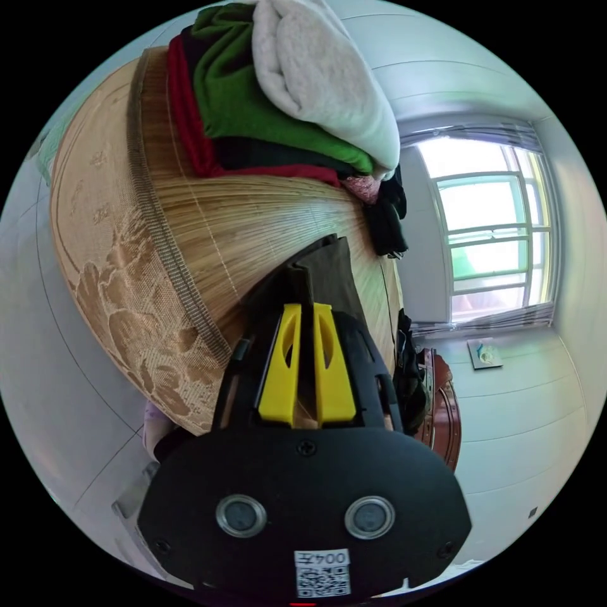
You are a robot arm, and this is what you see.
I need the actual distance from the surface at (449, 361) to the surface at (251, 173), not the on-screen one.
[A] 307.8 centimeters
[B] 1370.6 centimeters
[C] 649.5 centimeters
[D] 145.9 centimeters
A
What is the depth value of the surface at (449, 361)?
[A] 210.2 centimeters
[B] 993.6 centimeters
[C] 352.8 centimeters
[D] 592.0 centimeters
A
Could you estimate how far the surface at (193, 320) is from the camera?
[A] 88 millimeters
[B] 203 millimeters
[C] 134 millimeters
C
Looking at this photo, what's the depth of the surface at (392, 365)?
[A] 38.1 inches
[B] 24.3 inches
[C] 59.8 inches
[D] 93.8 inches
A
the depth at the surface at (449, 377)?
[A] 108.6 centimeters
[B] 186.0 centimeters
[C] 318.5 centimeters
B
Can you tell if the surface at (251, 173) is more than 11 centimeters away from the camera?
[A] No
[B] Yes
B
